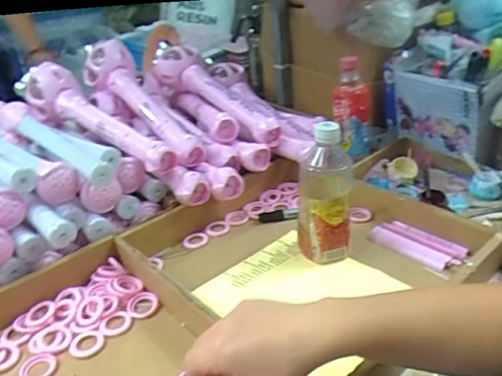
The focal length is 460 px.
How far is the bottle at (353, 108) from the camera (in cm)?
77.7
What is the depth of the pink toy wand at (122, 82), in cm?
76.8
